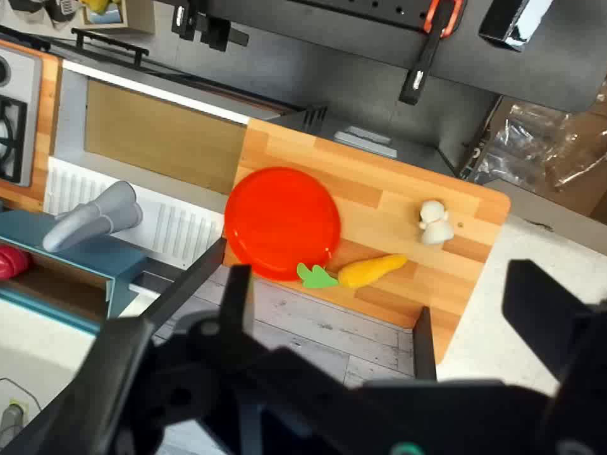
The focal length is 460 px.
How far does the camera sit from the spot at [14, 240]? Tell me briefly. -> Roughly 689 millimeters.
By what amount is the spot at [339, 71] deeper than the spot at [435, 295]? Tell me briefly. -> Approximately 453 millimeters.
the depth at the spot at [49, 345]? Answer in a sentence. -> It's about 1496 millimeters away.
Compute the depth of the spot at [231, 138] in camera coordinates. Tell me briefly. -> Roughly 804 millimeters.
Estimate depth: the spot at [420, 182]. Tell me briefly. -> Somewhere near 668 millimeters.
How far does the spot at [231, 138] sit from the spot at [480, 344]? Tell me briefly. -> Around 880 millimeters, point to point.
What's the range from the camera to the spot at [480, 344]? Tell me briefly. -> Somewhere near 1248 millimeters.
